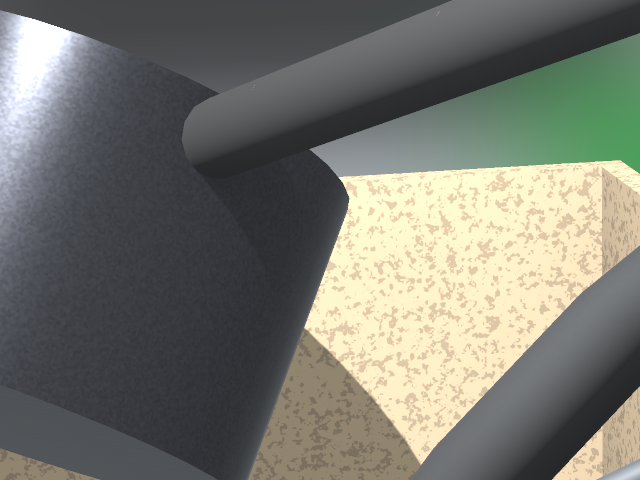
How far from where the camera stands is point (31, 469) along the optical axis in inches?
30.48

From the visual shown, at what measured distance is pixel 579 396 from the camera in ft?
0.834

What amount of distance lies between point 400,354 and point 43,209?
9.03 inches

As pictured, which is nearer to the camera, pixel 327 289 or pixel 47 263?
pixel 47 263

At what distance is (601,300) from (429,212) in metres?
0.517

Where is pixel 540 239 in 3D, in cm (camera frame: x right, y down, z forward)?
(7.8, 0.0, 78.2)

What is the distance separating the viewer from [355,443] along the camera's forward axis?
78.9 cm

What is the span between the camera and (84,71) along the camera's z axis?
591 mm

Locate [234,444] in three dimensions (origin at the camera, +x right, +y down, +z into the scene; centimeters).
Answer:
(-2.4, 5.7, 62.4)

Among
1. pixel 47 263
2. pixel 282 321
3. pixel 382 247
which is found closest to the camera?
pixel 47 263

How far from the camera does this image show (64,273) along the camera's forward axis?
22.93 inches

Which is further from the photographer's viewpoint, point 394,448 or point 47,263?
point 394,448

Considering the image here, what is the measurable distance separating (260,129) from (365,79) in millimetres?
44

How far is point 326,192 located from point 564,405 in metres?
0.389

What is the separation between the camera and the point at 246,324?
0.617 meters

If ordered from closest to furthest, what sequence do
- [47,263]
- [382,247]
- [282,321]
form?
[47,263]
[282,321]
[382,247]

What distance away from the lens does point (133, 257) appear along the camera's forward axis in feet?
1.935

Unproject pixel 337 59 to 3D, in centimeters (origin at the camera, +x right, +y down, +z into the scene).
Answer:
(0.4, -4.4, 54.8)

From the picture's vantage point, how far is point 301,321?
0.652m

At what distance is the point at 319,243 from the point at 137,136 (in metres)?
0.077

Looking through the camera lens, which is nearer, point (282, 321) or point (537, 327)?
point (282, 321)

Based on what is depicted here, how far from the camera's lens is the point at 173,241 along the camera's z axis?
0.596 m
